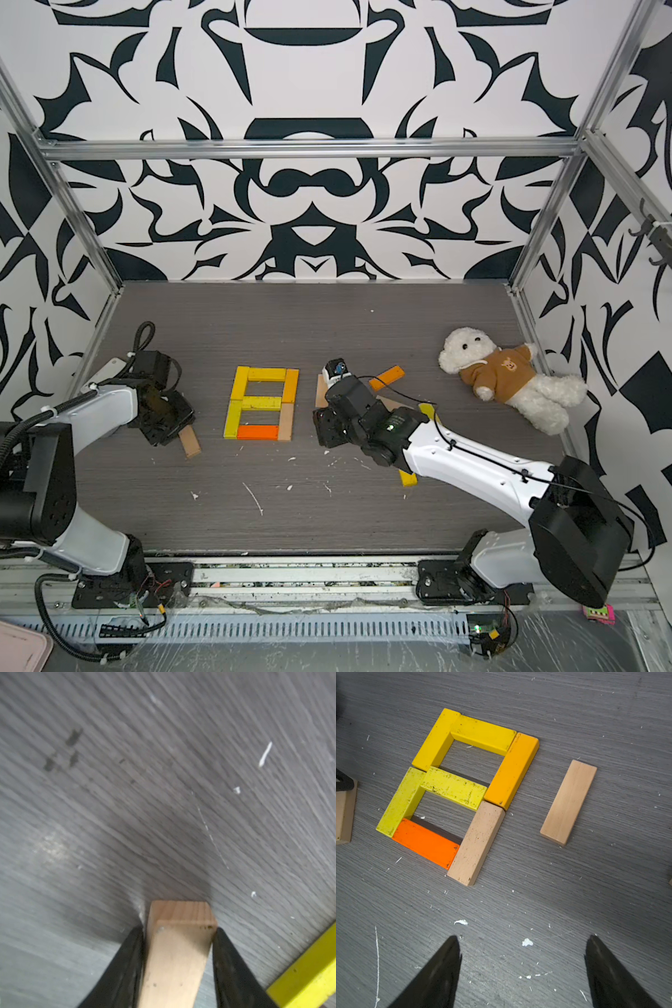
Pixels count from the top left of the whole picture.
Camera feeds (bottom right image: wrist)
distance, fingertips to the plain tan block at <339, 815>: 0.329 m.
